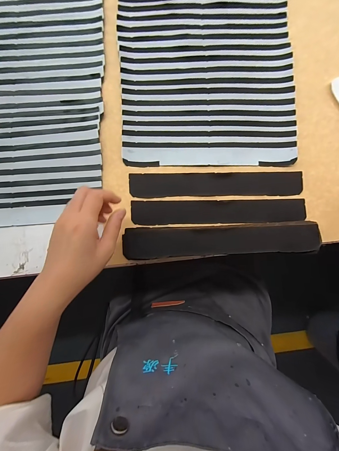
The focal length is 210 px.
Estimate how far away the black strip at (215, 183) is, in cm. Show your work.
Endpoints: (129, 186), (302, 183)
Real span ≈ 26.3 cm
Span in the image = √((302 − 129)² + (186 − 183)²) = 173 px
Depth = focal length × real span / span in the image = 210 × 26.3 / 173 = 31.9 cm
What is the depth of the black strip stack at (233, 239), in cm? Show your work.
Endpoints: (122, 244), (320, 237)
Real span ≈ 28.3 cm
Span in the image = √((320 − 122)² + (244 − 237)²) = 198 px
Depth = focal length × real span / span in the image = 210 × 28.3 / 198 = 30.0 cm
